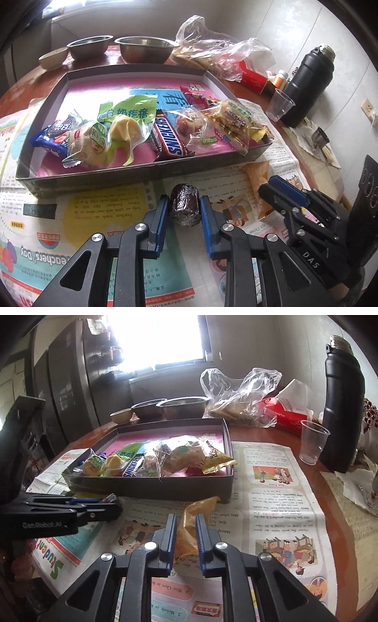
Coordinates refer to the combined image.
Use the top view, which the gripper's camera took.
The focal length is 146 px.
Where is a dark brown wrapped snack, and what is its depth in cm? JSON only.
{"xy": [185, 204], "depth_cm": 10.7}
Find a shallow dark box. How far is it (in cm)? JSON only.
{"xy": [142, 175], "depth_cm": 12.1}
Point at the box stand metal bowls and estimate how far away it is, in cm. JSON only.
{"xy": [146, 48], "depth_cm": 24.1}
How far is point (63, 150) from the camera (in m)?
0.096
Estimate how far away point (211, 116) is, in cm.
15.1
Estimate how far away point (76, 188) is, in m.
0.102
